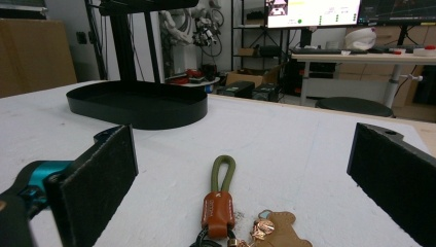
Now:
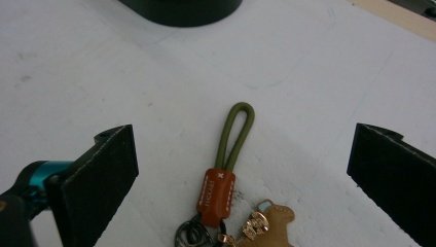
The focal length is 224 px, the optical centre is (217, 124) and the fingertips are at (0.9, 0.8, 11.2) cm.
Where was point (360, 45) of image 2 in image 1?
[297, 121]
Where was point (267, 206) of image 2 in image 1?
[268, 213]
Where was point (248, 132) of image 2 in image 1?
[233, 172]
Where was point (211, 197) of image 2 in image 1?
[213, 210]
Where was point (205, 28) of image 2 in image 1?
[182, 127]
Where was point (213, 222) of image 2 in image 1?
[221, 231]
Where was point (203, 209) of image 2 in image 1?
[208, 220]
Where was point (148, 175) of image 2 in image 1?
[148, 216]
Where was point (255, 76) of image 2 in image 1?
[228, 144]
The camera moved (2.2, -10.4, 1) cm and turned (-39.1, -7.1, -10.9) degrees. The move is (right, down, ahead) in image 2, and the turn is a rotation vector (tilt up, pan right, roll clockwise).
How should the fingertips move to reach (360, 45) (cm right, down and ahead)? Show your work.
Same point in image 1: (297, 121)
Lens distortion: small
Corrected for the turn = (297, 121) rotated by (39.1, 7.1, 10.9) degrees = (376, -41)
Disparity in y = -41 - 45 = -86 px
Pixels from centre = -41 - 124 = -165 px
Depth = (focal length * move down - pixels from centre * move ahead) / disparity = (224 * (-10.4) - (-165) * 1) / (-86) = (-2329.6 - (-165)) / (-86) = -2164.6 / (-86) = 25.2 cm
Right of the camera ~ 16.3 cm
Down from the camera ~ -8.9 cm
From the fingertips = (right, down, depth) - fingertips = (16.3, -8.9, 25.2) - (0.9, 0.8, 11.2) = (15.4, -9.7, 14.0) cm
Between the fingers? no
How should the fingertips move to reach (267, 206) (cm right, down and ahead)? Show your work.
Same point in image 1: (268, 213)
Lens distortion: small
Corrected for the turn = (268, 213) rotated by (39.1, 7.1, 10.9) degrees = (293, 66)
Disparity in y = 66 - 206 = -140 px
Pixels from centre = 66 - 124 = -58 px
Depth = (focal length * move down - pixels from centre * move ahead) / disparity = (224 * (-10.4) - (-58) * 1) / (-140) = (-2329.6 - (-58)) / (-140) = -2271.6 / (-140) = 16.2 cm
Right of the camera = (x - centre x) * depth / focal length = (267 - 217) * 16.2 / 224 = 3.6 cm
Down from the camera = (y - centre y) * depth / focal length = (206 - 124) * 16.2 / 224 = 5.9 cm
From the fingertips = (right, down, depth) - fingertips = (3.6, 5.9, 16.2) - (0.9, 0.8, 11.2) = (2.7, 5.1, 5.0) cm
Between the fingers? no
